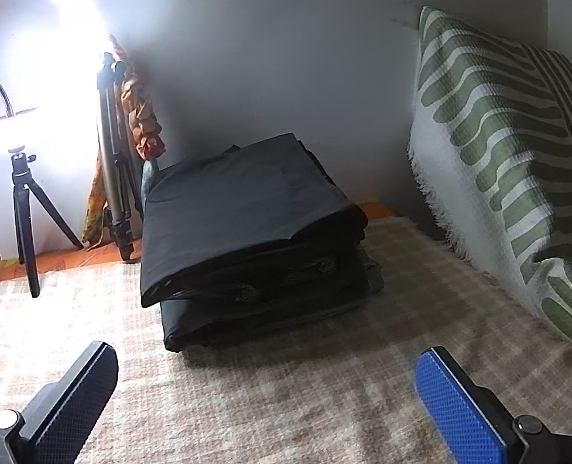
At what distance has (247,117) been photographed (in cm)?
59.1

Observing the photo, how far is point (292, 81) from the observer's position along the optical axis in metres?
0.593

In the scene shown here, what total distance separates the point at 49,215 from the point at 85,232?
72mm

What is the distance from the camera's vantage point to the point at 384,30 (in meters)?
0.616

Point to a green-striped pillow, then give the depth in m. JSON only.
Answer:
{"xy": [554, 214], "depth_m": 0.454}

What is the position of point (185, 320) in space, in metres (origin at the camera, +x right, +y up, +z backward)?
(-0.100, -0.090, -0.346)

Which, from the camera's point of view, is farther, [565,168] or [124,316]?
[565,168]

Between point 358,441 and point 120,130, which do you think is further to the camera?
point 120,130

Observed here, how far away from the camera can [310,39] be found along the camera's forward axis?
0.573 metres

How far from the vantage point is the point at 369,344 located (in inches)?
14.84

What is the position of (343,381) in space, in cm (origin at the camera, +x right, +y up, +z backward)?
(5.8, -14.7, -33.1)

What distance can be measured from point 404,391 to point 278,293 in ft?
0.539

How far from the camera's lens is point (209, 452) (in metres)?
0.257

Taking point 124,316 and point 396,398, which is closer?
point 396,398

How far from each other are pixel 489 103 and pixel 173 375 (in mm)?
620

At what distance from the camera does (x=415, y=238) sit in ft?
1.964

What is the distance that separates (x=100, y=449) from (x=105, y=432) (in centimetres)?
1.9

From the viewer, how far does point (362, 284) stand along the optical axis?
0.401 m
